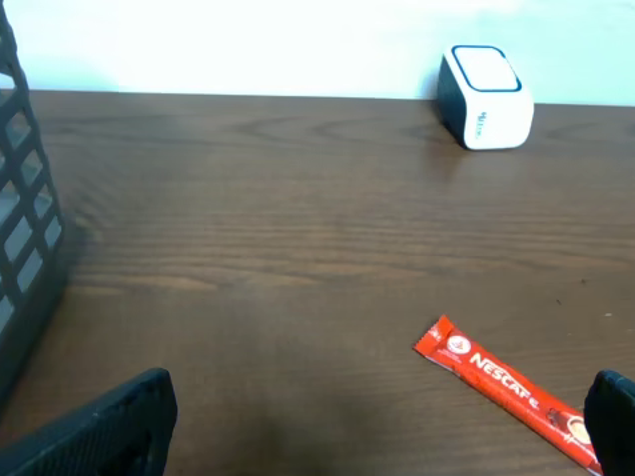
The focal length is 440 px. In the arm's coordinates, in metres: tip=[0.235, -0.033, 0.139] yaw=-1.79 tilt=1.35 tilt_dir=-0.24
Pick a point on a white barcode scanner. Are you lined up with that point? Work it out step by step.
White barcode scanner: at (486, 104)
Going straight down, the gripper lands: below the picture
Offset right in the picture ≈ 0.128 m
Offset up in the picture ≈ 0.417 m
Picture right, in the arm's axes = (cos(yaw), sin(yaw)) = (cos(-1.79), sin(-1.79)) = (-0.217, -0.976)
Picture up, in the arm's axes = (-sin(yaw), cos(yaw)) = (0.976, -0.217)
Move = offset right · picture right + offset up · picture up = 0.128 · (-0.217, -0.976) + 0.417 · (0.976, -0.217) = (0.379, -0.215) m
New position = tip + move = (0.235, -0.033) + (0.379, -0.215) = (0.614, -0.248) m
Distance to move = √(0.379² + (-0.215)²) = 0.436 m
Lined up (within 0.02 m)? 0.436 ≥ 0.02, so no
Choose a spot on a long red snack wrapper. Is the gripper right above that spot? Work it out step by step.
Long red snack wrapper: at (447, 347)
Going straight down, the gripper lands: below the picture
Offset right in the picture ≈ 0.061 m
Offset up in the picture ≈ 0.123 m
Picture right, in the arm's axes = (cos(yaw), sin(yaw)) = (cos(-1.79), sin(-1.79)) = (-0.217, -0.976)
Picture up, in the arm's axes = (-sin(yaw), cos(yaw)) = (0.976, -0.217)
Move = offset right · picture right + offset up · picture up = 0.061 · (-0.217, -0.976) + 0.123 · (0.976, -0.217) = (0.107, -0.086) m
New position = tip + move = (0.235, -0.033) + (0.107, -0.086) = (0.342, -0.119) m
Distance to move = √(0.107² + (-0.086)²) = 0.137 m
Lined up (within 0.02 m)? 0.137 ≥ 0.02, so no
